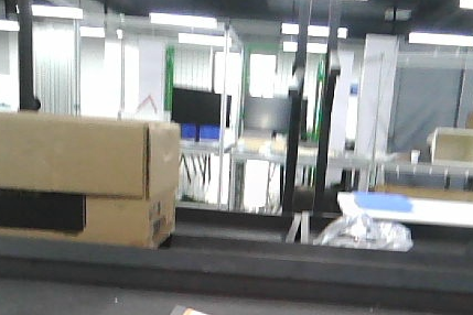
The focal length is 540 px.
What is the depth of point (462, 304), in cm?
97.6
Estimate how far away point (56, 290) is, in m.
0.96
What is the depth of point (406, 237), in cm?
174.6
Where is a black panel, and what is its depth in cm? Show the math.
Location: (19, 208)
Edges: (15, 227), (17, 190)
Size in the image = √((17 - 15)² + (227 - 190)²) = 37 px
Actual size ≈ 7.1 cm
Distance from the camera = focal length · actual size / size in the image = 540 · 7.1 / 37 = 103.6 cm
